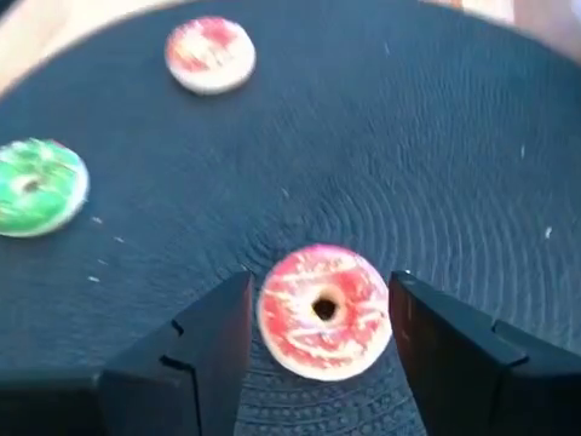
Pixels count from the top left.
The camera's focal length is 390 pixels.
- Where is the green-frosted mini donut at (27,187) left-right relative to the gripper fingers, and how far, in millimetres?
- 133 mm left.
- The gripper tips — how far from the red donut at (322,308), in millimetres?
- Approximately 41 mm.
- Would moving the gripper 150 mm in its pointing direction leave it still before the green-frosted mini donut at (27,187)? (yes/no)
- No.
